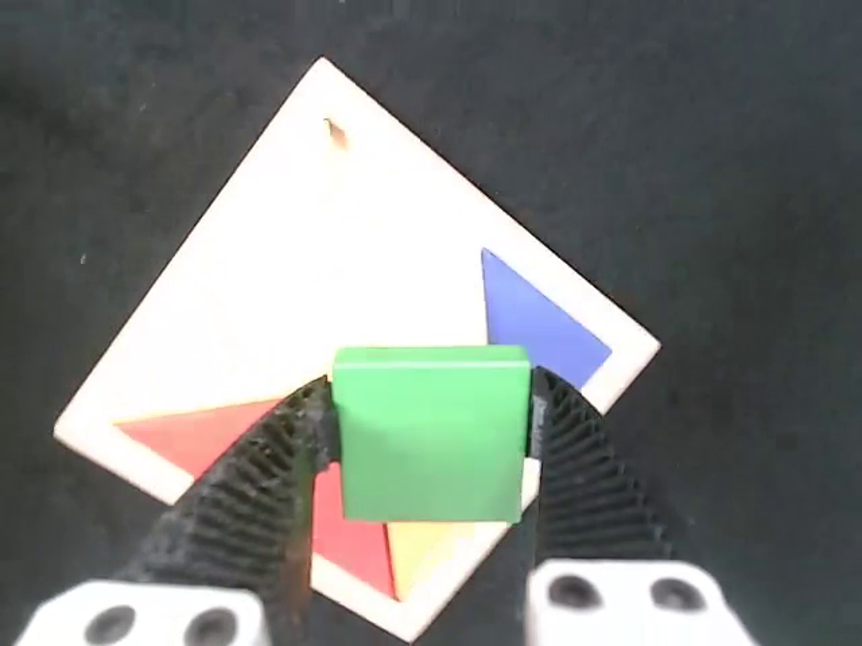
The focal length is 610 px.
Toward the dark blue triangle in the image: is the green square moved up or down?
up
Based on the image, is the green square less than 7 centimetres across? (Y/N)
Y
